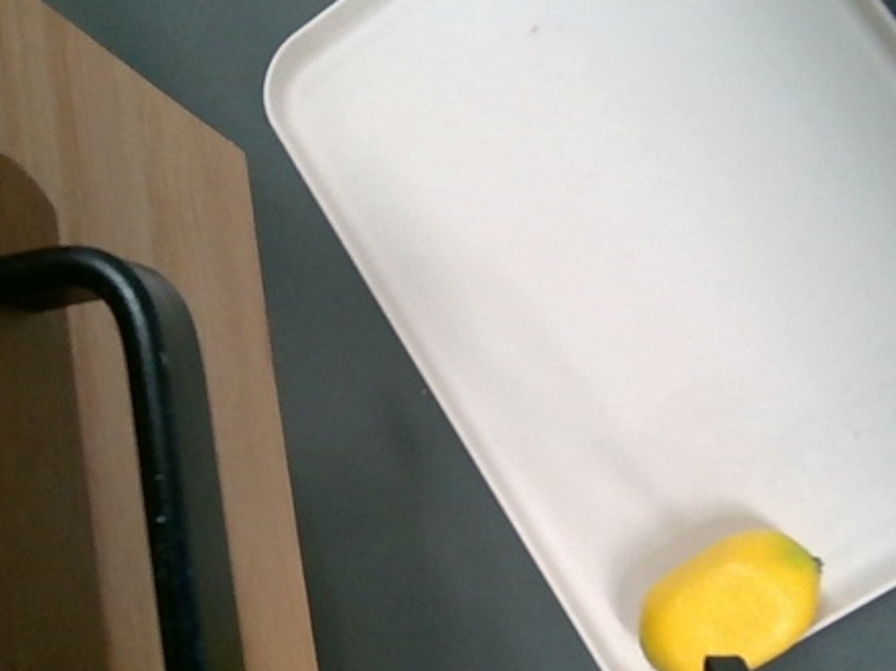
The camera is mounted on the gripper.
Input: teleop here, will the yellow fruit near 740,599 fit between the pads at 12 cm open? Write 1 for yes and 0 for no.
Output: 1
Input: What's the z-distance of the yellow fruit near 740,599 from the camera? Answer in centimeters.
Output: Close to 31.9 cm.
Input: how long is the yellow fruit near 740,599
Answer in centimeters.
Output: Best guess, 8.1 cm.
